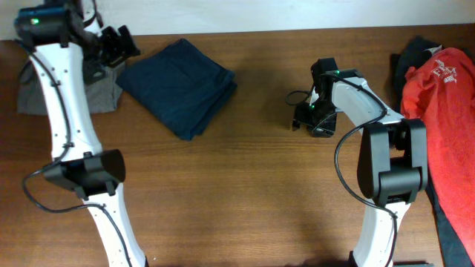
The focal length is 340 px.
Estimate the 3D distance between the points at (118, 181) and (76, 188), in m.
0.072
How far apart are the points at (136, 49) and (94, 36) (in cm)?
8.4
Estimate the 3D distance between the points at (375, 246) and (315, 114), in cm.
33.7
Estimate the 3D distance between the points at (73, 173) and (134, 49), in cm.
27.4
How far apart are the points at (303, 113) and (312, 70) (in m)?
0.111
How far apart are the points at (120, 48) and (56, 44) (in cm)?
17.4
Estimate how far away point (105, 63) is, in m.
0.679
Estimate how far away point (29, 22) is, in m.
0.503
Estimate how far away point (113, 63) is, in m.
0.687
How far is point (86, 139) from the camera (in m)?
0.525
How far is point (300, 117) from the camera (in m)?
0.863
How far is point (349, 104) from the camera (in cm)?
64.6
